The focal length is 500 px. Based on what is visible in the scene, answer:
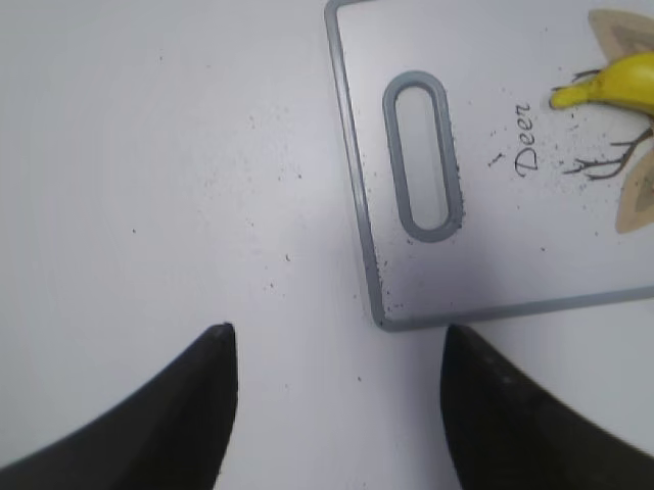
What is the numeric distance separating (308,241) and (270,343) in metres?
0.08

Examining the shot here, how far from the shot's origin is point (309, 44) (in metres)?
0.33

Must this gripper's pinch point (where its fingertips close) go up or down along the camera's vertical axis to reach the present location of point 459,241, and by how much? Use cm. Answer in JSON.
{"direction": "up", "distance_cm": 2.5}

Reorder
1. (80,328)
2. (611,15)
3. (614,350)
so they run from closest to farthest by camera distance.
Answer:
(611,15) → (614,350) → (80,328)

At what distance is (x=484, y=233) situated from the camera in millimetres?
325

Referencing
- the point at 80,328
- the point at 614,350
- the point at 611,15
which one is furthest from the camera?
the point at 80,328

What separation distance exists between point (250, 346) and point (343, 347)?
0.212ft

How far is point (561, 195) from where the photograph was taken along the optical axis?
1.047 feet

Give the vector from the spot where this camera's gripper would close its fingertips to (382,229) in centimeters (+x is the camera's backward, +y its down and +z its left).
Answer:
(-21.0, -3.3, -3.2)

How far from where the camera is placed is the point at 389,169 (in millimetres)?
326

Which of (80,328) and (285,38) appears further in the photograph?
(80,328)

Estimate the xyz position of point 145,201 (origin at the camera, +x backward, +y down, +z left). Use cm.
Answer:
(-34.5, -1.9, 12.6)

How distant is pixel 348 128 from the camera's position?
1.073 ft

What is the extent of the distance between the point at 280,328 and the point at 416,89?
184mm

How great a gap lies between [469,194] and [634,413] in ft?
0.60

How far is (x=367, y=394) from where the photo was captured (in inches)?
13.63

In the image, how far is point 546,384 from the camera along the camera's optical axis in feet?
1.10

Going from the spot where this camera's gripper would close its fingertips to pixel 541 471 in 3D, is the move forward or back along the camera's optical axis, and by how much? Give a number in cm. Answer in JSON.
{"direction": "back", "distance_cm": 4.9}

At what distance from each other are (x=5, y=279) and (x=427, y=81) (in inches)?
12.61

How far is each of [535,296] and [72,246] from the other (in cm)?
31.5

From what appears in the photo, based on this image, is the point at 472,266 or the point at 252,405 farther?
the point at 252,405

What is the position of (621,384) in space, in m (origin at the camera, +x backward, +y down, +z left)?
(-0.333, 0.102, -0.192)

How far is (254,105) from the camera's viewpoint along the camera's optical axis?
33.3 centimetres

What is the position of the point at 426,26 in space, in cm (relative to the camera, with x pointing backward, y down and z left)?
(-31.6, -12.8, -6.0)

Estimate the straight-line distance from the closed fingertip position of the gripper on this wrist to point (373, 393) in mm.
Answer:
241

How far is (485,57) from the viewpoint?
315 millimetres
